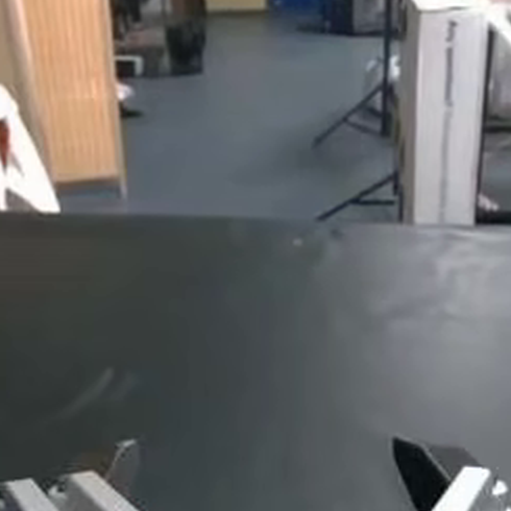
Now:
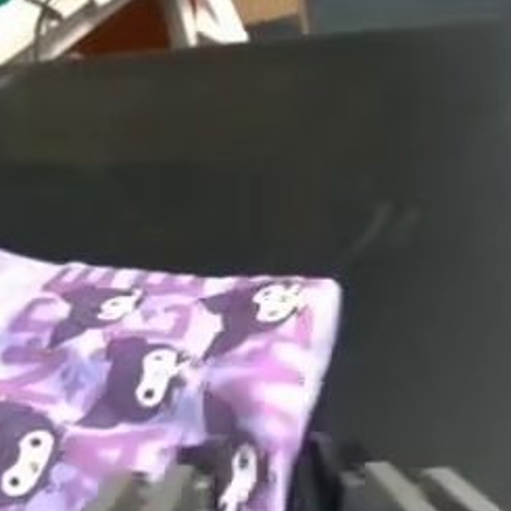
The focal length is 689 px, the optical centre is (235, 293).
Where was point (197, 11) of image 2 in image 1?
[7, 169]
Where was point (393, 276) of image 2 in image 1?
[107, 430]
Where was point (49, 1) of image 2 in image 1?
out of view
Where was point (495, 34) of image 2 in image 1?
[232, 229]
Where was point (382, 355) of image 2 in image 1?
hidden
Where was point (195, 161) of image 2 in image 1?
out of view
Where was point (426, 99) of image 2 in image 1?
[167, 278]
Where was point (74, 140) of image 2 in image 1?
out of view
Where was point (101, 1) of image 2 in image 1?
out of view
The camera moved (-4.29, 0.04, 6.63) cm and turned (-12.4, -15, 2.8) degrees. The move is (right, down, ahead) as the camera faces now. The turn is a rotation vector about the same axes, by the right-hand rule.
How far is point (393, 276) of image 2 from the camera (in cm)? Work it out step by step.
In image 1: (107, 430)
Lens distortion: small
Corrected for the turn = (107, 430) rotated by (12.4, 15, -2.8) degrees = (293, 279)
Parallax in x = 293 - 393 = -100 px
Pixels from centre = 293 - 235 = 58 px
Depth = (focal length * move right - pixels from centre * move ahead) / parallax = (689 * (-4.29) - 58 * 6.63) / (-100) = (-2955.81 - 384.54) / (-100) = -3340.35 / (-100) = 33.4 cm
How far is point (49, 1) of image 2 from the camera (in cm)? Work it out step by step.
In image 1: out of view, so can't triangulate
Depth ≈ 90.4 cm
